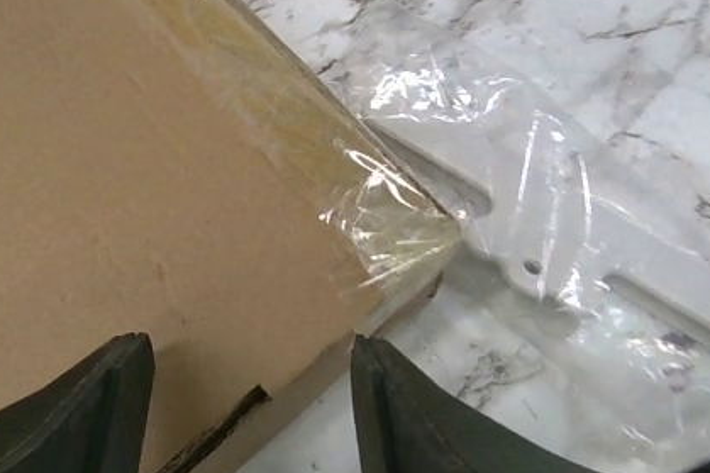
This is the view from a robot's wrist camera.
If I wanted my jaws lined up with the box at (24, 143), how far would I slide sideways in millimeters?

62 left

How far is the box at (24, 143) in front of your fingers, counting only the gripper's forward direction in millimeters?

59

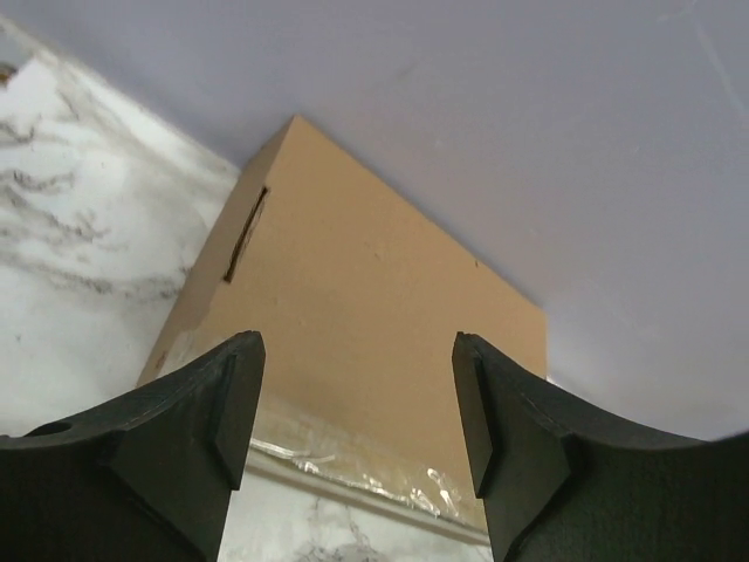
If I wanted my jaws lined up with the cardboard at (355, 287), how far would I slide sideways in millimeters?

6 left

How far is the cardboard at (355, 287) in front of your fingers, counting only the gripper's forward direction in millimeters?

82

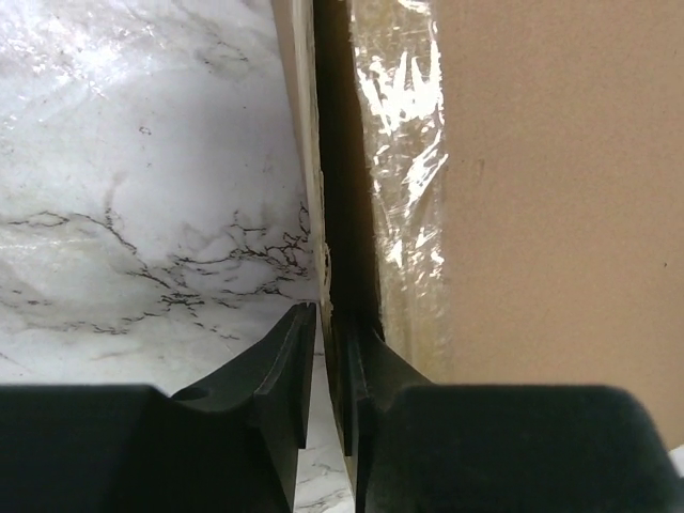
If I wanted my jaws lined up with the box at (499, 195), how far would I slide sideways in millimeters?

74 right

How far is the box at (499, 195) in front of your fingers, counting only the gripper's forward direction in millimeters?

58

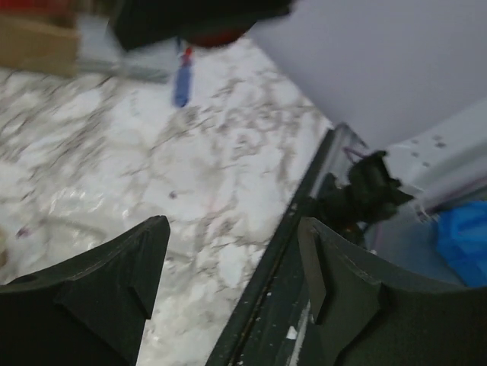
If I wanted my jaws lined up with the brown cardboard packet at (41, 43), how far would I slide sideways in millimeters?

204 left

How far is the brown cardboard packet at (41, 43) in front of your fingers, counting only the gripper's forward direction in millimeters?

227

